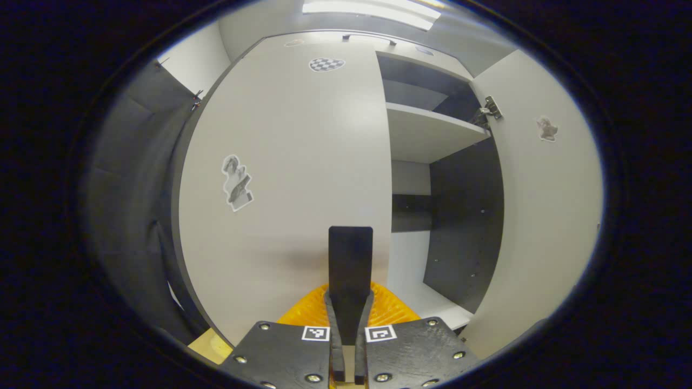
which nearer the shelves at (427,132) or point (437,124): Point (437,124)
less depth (point (214,273) vs point (400,180)): Point (214,273)
farther one between point (415,306) and point (389,274): Point (389,274)
depth reading for point (352,189): 16.1cm
viewer distance to point (287,293): 14.8cm
est. distance the shelves at (427,132) to point (214,273): 43.9cm
